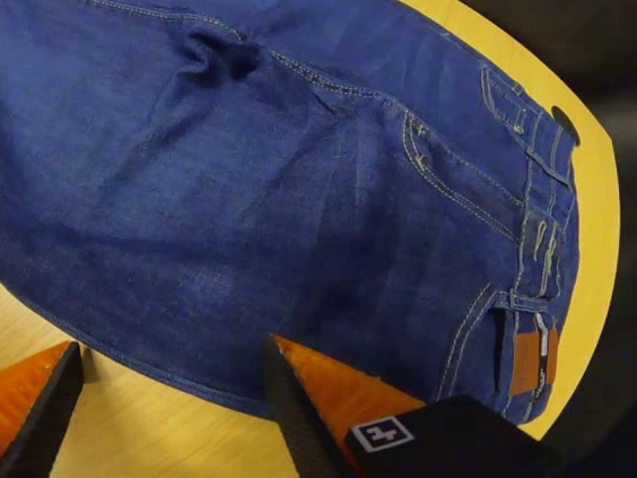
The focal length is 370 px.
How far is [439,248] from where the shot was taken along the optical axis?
0.605ft

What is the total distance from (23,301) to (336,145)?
17.6 cm

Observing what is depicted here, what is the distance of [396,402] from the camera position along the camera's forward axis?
104 millimetres

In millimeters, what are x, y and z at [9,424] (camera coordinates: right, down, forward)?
(-73, 63, 59)

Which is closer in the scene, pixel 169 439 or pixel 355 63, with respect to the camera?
pixel 169 439

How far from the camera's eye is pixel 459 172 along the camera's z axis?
204 mm

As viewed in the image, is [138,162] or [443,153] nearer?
[138,162]

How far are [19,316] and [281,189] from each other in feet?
0.46

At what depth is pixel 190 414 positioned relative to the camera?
0.13 metres

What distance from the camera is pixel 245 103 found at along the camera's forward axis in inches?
6.96

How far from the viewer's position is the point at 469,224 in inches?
7.66

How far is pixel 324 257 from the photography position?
0.17m

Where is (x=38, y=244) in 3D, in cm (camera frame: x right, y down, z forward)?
(-12.2, 0.6, 12.6)

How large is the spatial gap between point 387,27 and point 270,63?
0.13 m

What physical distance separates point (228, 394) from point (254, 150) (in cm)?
12.9

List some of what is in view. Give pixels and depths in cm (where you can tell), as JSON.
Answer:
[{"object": "jeans", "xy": [180, 164], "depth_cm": 15.8}, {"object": "waist", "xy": [534, 232]}]

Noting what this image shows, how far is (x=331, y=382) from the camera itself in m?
0.12

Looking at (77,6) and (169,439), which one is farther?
(77,6)
